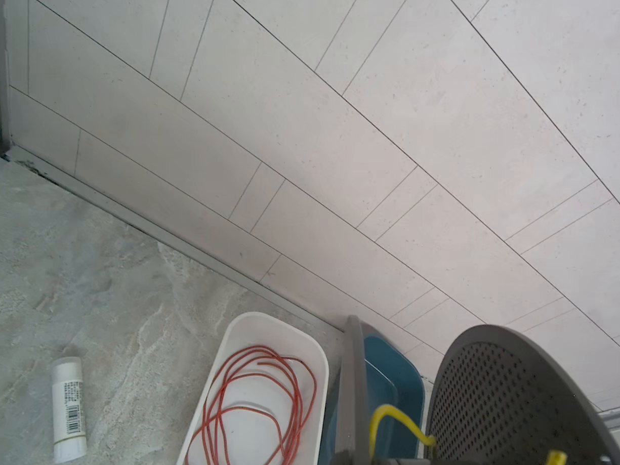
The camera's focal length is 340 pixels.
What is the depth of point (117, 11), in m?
0.35
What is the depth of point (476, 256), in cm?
52.3
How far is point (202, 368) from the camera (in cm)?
46.7
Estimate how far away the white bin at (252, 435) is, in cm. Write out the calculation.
Real span ≈ 16.4 cm
Edge pixels: (196, 408), (318, 451)
Apparent span = sqrt((318 - 196)^2 + (451 - 408)^2) = 129 px
Distance = focal length * real span / apparent span = 340 * 16.4 / 129 = 43.2 cm
